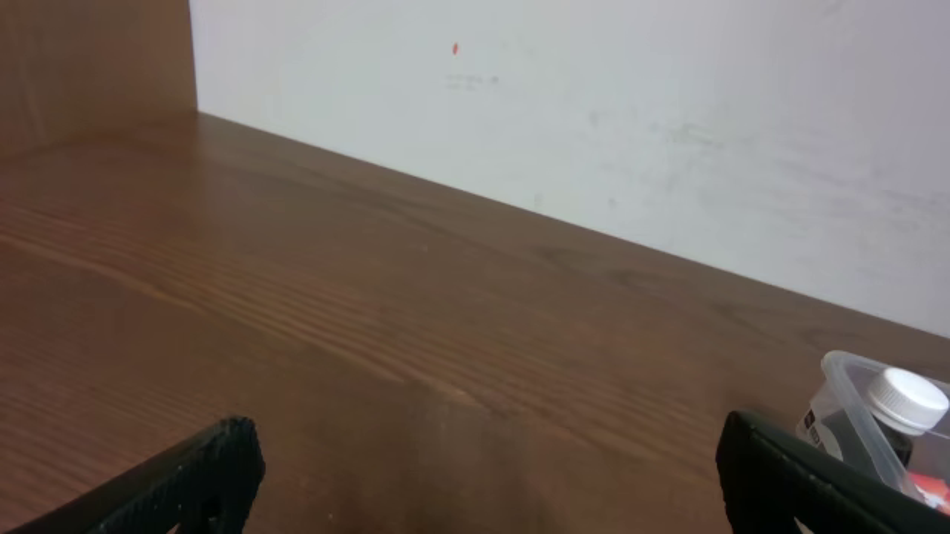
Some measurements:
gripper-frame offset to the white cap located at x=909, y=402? Right by 22.0 cm; down by 9.7 cm; forward by 11.8 cm.
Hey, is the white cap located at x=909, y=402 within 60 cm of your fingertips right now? Yes.
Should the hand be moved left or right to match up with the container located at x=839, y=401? Right.
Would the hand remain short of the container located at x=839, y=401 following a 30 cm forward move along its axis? No.
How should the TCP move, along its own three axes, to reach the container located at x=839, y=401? Right by 20.5 cm; down by 11.5 cm; forward by 13.9 cm.
